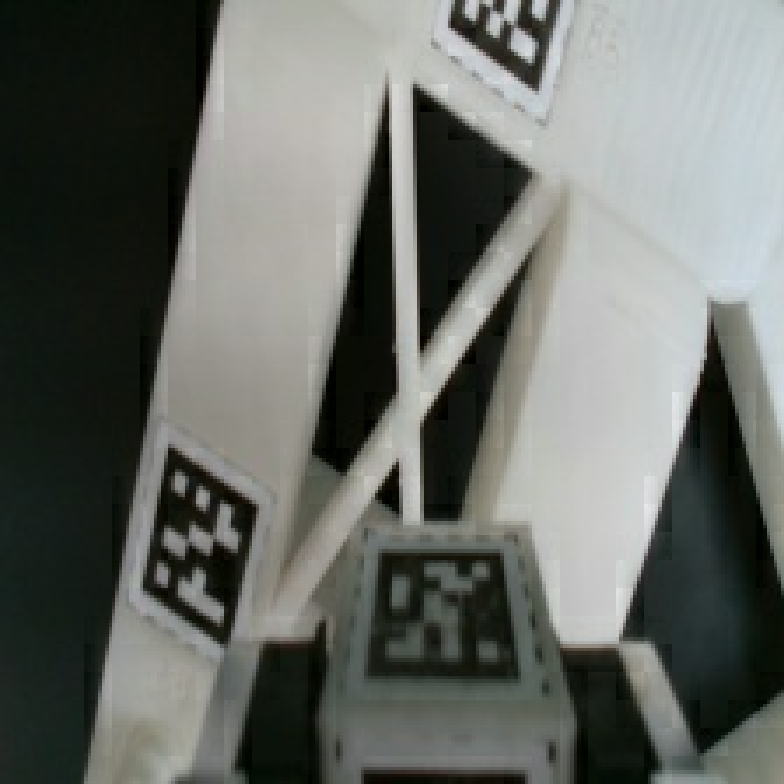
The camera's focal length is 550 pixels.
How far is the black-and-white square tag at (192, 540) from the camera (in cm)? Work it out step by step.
Physical span ≈ 2.7 cm
Opposite edges: (140, 529), (260, 556)
Span in the image = √((260 - 140)² + (556 - 529)²) = 123 px
Distance from the camera = focal length × physical span / span in the image = 550 × 2.7 / 123 = 12.1 cm
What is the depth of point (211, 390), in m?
0.121
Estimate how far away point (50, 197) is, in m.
0.208
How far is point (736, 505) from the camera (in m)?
0.215
